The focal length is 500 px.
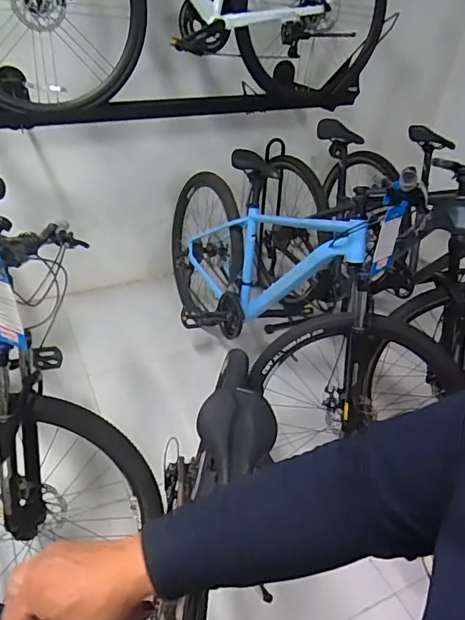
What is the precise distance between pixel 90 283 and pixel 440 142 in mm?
1609

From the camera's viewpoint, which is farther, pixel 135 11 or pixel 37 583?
pixel 135 11

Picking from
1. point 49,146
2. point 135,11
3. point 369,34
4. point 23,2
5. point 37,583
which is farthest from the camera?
point 369,34

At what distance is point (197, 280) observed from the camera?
2.476 metres

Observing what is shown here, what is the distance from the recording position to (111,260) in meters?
2.335

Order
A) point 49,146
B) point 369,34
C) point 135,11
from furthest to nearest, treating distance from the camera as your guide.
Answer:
point 369,34, point 49,146, point 135,11

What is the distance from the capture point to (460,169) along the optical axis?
57.12 inches

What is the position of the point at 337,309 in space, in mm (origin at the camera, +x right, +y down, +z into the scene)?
(433, -1, 2060)

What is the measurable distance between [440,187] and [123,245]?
137.7cm

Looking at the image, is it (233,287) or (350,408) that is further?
(233,287)

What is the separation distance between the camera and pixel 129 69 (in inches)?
66.77

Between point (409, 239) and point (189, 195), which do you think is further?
point (189, 195)

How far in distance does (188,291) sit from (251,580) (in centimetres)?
177.4

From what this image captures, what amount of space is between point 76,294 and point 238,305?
33.32 inches

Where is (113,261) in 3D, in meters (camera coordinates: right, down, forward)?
(-0.561, -0.229, 2.347)

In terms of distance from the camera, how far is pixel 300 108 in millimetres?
2018

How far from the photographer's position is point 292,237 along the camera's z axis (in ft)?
7.599

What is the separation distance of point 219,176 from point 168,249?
47.4 centimetres

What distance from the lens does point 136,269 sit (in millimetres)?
2404

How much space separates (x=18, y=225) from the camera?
2046 millimetres

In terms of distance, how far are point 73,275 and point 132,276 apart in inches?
11.41

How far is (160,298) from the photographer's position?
2.379 metres

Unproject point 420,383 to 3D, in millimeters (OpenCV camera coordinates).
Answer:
(604, 235, 1599)
